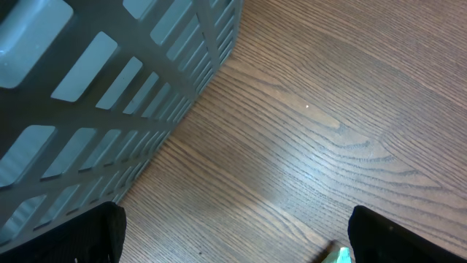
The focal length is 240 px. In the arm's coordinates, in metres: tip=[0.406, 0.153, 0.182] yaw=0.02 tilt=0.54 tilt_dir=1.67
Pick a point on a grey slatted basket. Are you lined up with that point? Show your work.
Grey slatted basket: at (111, 62)
Where the gripper would land: (240, 174)
Offset right in the image ≈ -0.053 m
Offset up in the image ≈ 0.064 m
Image right, in the arm's axes = (cos(yaw), sin(yaw)) = (cos(0.02), sin(0.02)) = (1.000, 0.020)
Image up, in the arm's axes = (-sin(yaw), cos(yaw)) = (-0.020, 1.000)
Move = offset right × image right + offset up × image up = -0.053 × (1.000, 0.020) + 0.064 × (-0.020, 1.000) = (-0.054, 0.063) m
Target = tip + move = (0.406, 0.153) + (-0.054, 0.063) = (0.352, 0.216) m
Length of the move = √((-0.054)² + 0.063²) = 0.083 m
Lined up (within 0.02 m)? 0.083 ≥ 0.02, so no
